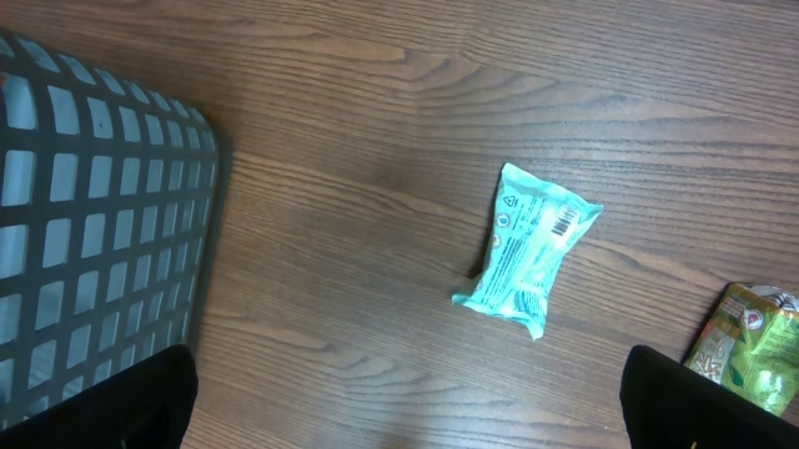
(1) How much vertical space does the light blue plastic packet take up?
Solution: around 35 millimetres
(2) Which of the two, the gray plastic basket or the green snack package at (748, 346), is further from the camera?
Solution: the green snack package
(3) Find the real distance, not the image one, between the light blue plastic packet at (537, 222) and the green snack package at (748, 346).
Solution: around 171 millimetres
